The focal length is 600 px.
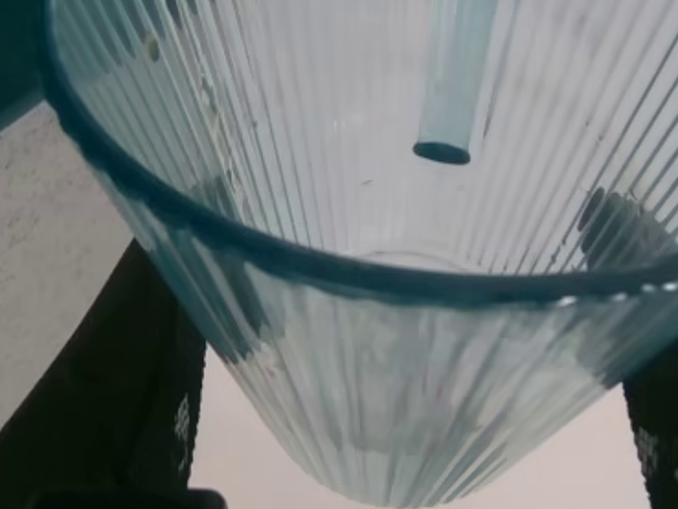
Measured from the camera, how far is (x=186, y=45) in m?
0.107

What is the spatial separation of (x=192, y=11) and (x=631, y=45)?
8.4cm

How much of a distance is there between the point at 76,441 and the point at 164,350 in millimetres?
17

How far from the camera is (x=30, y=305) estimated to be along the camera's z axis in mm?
391

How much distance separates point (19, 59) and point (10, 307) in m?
0.268

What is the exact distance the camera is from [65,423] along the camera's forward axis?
7.5 centimetres

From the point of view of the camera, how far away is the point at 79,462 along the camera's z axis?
71 millimetres

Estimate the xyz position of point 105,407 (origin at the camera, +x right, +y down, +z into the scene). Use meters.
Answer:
(-0.030, 0.019, 0.077)

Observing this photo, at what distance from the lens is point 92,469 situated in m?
0.071

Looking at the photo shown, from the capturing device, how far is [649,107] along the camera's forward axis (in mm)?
113

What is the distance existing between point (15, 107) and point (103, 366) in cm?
8.5

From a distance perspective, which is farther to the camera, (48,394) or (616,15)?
(616,15)

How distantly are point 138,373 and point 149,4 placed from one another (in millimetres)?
59

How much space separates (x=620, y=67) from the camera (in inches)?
4.58

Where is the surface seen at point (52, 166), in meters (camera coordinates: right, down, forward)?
(-0.158, -0.049, 0.331)

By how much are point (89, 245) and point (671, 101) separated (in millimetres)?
402

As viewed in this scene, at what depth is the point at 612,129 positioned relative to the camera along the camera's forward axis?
0.398ft

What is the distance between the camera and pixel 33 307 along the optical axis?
399 millimetres

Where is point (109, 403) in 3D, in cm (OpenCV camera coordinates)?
(-2.9, 1.9, 7.7)
